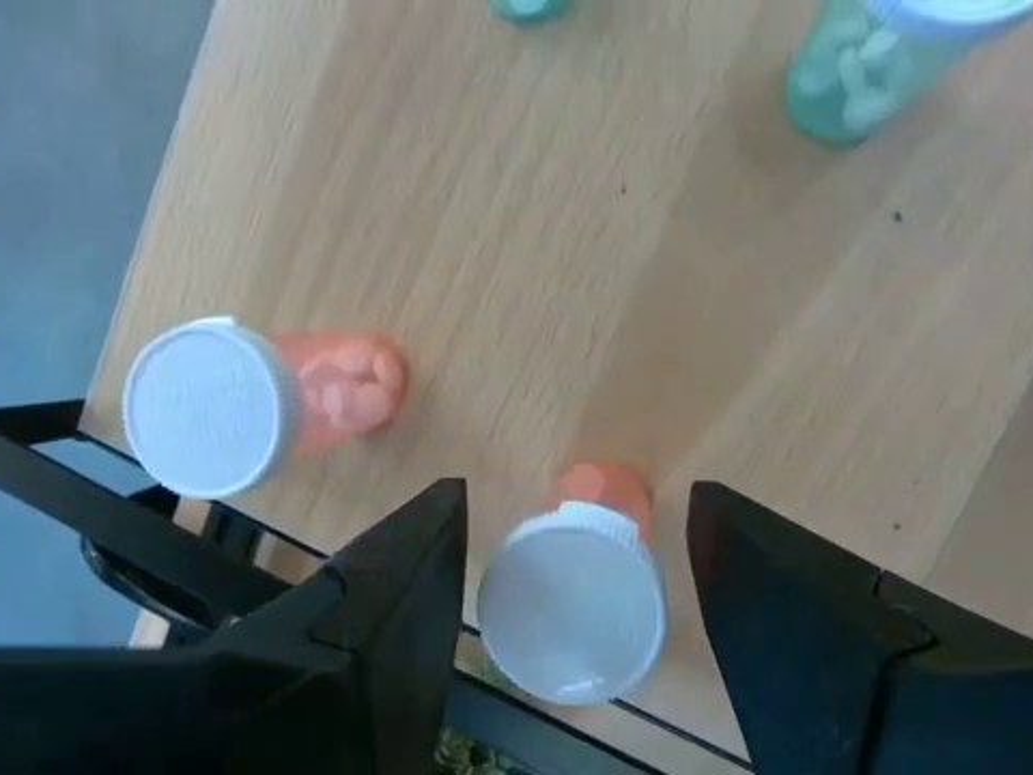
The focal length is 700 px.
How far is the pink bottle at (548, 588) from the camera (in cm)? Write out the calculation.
Real span ≈ 2.5 cm
Opposite edges: (476, 600), (659, 572)
Span in the image = √((659 - 476)² + (600 - 572)²) = 185 px
Depth = focal length · real span / span in the image = 700 · 2.5 / 185 = 9.5 cm
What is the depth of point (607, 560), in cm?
9.3
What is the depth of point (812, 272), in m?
0.14
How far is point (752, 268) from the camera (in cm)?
14.4
